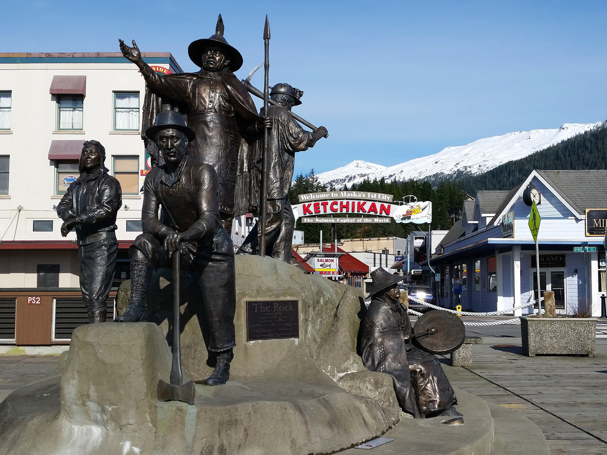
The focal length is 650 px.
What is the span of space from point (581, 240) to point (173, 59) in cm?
1999

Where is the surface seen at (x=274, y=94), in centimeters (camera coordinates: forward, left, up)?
(805, 36, 164)

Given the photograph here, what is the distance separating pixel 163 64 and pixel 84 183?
22.2 meters

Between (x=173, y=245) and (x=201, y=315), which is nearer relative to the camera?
(x=173, y=245)

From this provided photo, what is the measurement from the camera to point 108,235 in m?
6.30

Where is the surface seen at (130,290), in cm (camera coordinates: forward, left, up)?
(512, 136, -50)

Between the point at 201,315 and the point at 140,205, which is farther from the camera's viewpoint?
the point at 140,205

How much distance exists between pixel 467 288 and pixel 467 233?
4.16 m

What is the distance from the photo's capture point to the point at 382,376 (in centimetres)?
587

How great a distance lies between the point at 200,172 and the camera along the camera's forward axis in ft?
16.7

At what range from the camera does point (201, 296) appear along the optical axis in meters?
5.68

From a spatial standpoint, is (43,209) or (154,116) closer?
(154,116)

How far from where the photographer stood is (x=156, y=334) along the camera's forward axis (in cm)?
440

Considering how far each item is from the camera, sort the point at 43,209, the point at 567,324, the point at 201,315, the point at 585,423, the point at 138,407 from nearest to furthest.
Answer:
the point at 138,407 < the point at 201,315 < the point at 585,423 < the point at 567,324 < the point at 43,209

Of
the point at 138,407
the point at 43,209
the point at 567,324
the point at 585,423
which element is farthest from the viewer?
the point at 43,209

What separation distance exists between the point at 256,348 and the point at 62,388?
185cm

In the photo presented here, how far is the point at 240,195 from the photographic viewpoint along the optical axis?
7.46 metres

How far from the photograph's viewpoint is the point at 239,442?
4.33m

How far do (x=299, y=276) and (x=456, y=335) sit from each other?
175 cm

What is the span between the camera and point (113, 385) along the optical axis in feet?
13.9

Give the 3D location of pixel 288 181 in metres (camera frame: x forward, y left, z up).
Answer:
(7.72, 0.18, 0.55)

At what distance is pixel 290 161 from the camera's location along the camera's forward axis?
25.5 ft

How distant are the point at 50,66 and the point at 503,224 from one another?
2157cm
